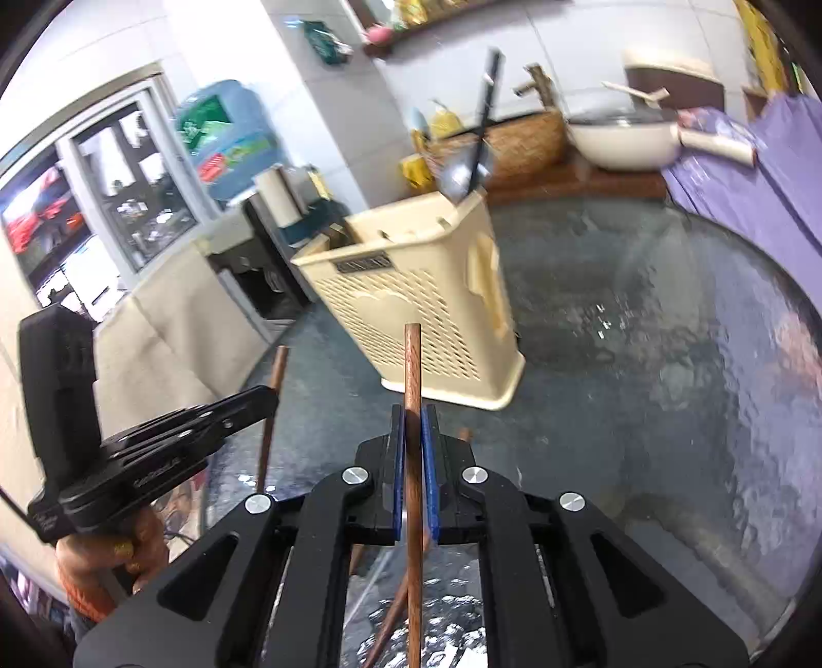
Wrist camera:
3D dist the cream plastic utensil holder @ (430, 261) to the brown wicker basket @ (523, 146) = 0.603 m
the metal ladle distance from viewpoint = 0.167 m
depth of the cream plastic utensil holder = 0.166 m
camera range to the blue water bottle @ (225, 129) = 0.662 m
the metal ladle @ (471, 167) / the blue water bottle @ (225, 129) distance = 0.904 m
